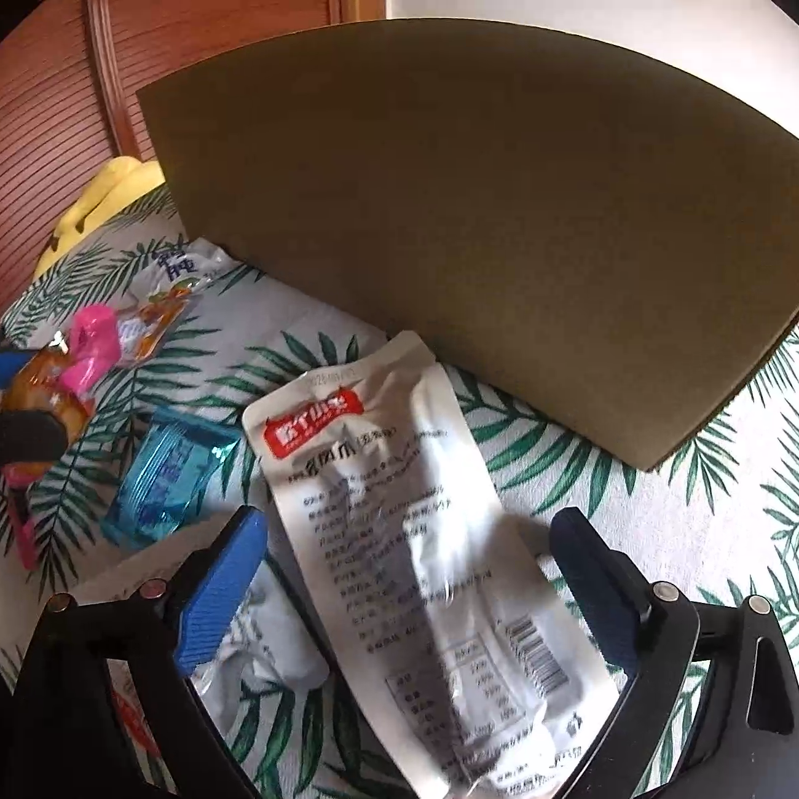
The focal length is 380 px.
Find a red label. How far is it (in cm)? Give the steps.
Position in the image: (285, 434)
Opposite edges: (266, 444), (355, 394)
Size in the image = √((355 - 266)² + (444 - 394)²) = 102 px
Actual size ≈ 3.6 cm
Distance from the camera = focal length × actual size / size in the image = 380 × 3.6 / 102 = 13.4 cm
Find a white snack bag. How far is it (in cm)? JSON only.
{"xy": [479, 683], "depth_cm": 8.1}
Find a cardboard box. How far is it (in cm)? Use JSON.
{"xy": [592, 231], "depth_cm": 7.2}
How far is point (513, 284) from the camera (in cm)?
9.9
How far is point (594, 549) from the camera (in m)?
0.083
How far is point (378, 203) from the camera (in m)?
0.104
